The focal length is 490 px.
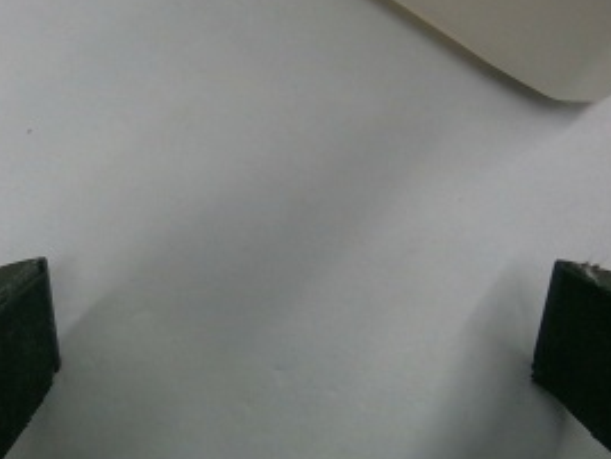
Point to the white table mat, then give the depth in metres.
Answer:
(226,198), 0.113 metres

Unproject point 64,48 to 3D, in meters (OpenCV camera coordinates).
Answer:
(-0.065, -0.049, 0.129)

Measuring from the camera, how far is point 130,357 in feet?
0.309

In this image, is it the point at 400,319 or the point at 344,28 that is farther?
the point at 344,28

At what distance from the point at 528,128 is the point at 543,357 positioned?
0.062 m

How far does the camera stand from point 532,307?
108 millimetres

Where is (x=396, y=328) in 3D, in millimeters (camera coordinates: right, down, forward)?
(18, 20, 103)

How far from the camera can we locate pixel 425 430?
9.5 centimetres

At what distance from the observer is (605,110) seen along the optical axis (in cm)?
13.5

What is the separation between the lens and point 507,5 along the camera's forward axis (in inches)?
4.63

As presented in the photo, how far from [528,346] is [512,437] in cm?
1.9

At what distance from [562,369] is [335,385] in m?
0.039

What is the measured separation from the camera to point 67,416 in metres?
0.088

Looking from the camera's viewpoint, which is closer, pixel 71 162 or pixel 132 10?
pixel 71 162

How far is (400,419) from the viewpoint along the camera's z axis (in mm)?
95

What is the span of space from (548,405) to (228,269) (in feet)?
0.225

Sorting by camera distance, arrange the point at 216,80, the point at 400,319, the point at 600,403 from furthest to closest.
the point at 216,80 → the point at 400,319 → the point at 600,403

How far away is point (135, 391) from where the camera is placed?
9.2 cm
